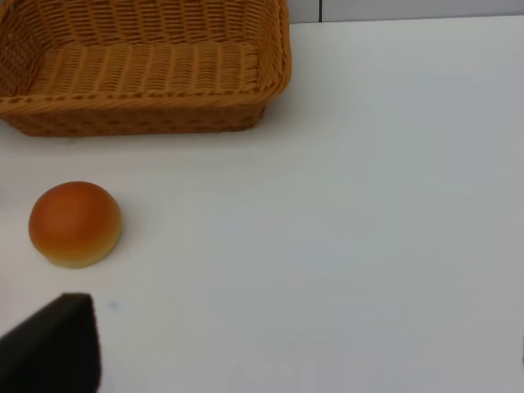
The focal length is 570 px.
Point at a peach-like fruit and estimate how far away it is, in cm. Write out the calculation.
Position in the image: (75, 223)
Opposite edges: (75, 182), (75, 267)
Apparent span = 267 − 182 = 85 px
Physical span ≈ 6.6 cm
Depth = focal length × physical span / apparent span = 570 × 6.6 / 85 = 44.3 cm
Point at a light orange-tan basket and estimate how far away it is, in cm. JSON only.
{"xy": [136, 59], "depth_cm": 62.9}
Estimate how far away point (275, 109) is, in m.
0.58
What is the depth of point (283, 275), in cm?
44.4
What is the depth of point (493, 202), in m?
0.49
